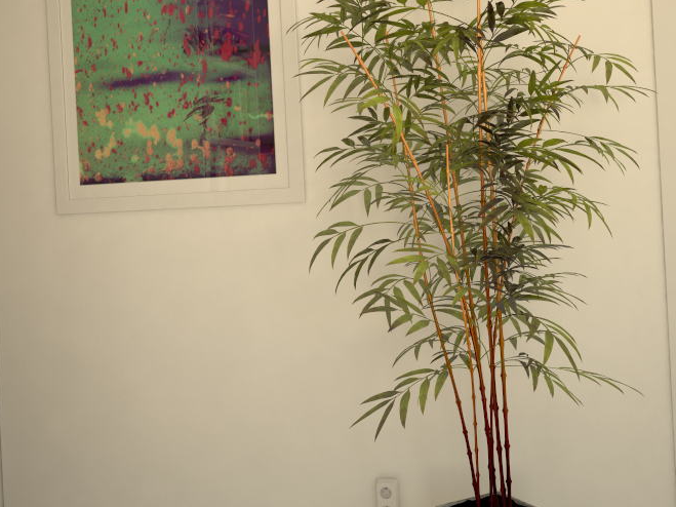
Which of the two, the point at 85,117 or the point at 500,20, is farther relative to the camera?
the point at 85,117

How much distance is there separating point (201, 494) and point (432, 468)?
0.72 metres

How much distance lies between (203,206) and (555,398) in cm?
116

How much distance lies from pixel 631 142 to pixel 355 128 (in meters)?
0.76

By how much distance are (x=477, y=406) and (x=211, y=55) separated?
50.6 inches

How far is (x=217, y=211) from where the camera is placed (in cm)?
275

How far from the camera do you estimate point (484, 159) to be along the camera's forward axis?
6.27 feet

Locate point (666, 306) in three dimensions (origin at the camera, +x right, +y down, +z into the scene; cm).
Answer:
(87, 14, 243)

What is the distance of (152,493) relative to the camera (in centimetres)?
287

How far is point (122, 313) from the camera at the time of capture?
285 cm

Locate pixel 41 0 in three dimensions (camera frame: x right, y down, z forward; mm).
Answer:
(-944, -804, 2853)

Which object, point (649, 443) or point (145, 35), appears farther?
point (145, 35)

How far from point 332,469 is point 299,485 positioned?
4.7 inches

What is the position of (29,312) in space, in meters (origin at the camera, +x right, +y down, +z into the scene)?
(-0.99, 0.19, 2.94)

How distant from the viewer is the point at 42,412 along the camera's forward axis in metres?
2.95

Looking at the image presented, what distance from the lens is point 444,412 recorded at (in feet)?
8.55

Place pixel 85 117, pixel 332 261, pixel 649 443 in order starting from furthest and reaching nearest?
pixel 85 117, pixel 649 443, pixel 332 261

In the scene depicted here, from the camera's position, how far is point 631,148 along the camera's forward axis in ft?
7.95

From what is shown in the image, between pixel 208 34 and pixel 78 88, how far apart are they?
0.47 meters

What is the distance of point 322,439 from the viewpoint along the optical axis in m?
2.71

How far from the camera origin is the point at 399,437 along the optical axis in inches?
104

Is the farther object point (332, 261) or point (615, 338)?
point (615, 338)

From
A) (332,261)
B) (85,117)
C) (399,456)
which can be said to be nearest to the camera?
(332,261)
